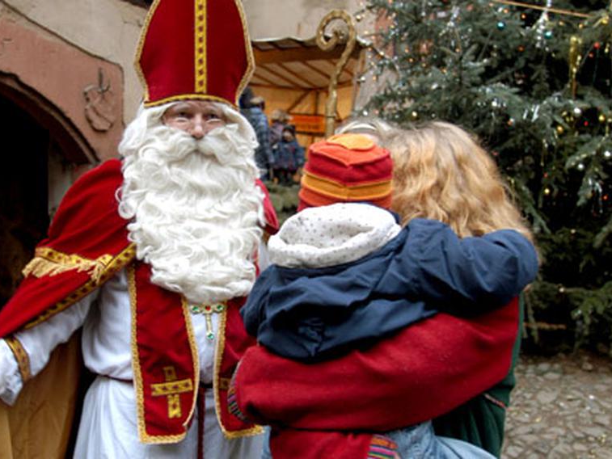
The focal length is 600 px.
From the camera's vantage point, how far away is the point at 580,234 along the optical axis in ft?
14.7

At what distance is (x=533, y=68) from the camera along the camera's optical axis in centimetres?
474

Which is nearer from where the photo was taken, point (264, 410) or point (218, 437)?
point (264, 410)

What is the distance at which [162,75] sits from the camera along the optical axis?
2.08m

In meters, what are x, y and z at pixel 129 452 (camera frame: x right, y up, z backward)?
(-0.58, -0.73, -1.93)

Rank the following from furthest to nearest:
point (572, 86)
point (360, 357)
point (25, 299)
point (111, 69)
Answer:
point (572, 86) > point (111, 69) > point (25, 299) > point (360, 357)

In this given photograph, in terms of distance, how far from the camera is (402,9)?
445cm

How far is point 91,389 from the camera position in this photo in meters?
2.08

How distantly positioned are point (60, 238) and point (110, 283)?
23cm

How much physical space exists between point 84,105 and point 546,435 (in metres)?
3.35

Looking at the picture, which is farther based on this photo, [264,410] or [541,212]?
[541,212]

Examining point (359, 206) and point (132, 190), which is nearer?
point (359, 206)

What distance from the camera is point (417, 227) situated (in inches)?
46.5

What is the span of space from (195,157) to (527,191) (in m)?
2.87

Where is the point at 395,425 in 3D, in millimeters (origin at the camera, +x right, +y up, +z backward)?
(171, -375, -1146)

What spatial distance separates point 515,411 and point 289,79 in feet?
26.6

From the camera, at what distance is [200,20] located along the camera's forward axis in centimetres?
210

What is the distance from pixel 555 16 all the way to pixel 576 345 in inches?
97.3

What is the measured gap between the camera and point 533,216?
418 cm

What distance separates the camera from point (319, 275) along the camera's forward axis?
3.78ft

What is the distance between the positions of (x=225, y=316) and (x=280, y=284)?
2.89 feet

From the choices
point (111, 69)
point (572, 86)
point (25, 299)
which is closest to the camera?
point (25, 299)

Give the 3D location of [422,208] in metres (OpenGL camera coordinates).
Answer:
(0.26, 0.05, -1.36)
